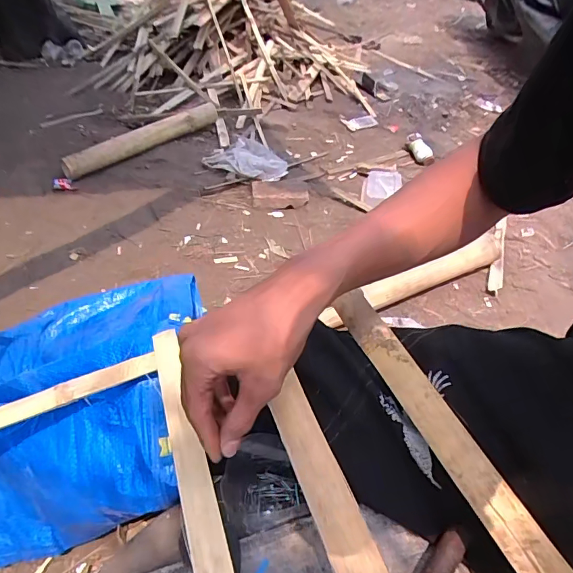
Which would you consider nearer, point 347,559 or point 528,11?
point 347,559

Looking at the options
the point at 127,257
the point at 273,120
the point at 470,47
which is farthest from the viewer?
the point at 470,47

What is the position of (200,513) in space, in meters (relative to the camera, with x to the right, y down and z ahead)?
(-0.066, 0.173, 0.334)

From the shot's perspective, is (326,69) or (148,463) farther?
(326,69)

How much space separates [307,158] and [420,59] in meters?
0.994

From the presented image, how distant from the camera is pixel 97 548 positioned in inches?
24.37

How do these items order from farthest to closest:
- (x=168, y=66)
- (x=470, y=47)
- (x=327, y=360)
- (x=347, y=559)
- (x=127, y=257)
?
(x=470, y=47) → (x=168, y=66) → (x=127, y=257) → (x=327, y=360) → (x=347, y=559)

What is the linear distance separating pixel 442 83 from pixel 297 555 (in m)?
1.944

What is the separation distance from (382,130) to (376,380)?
4.465ft

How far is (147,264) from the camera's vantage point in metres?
1.035

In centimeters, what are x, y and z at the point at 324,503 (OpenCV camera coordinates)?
(2.8, 16.2, 32.9)

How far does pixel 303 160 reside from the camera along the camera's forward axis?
1.424 m

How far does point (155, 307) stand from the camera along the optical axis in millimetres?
673

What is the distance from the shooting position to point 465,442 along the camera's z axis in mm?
362

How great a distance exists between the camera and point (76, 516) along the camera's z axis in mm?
538

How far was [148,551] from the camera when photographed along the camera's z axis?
0.444 m

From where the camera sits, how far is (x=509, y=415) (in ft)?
1.225

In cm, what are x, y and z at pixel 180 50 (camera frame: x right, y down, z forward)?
(-43.0, -96.1, 178.5)

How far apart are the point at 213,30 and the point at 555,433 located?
6.266ft

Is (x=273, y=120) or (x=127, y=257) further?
(x=273, y=120)

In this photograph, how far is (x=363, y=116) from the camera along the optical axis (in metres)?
1.656

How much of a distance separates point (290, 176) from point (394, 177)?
12.24 inches

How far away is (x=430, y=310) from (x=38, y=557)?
816 millimetres
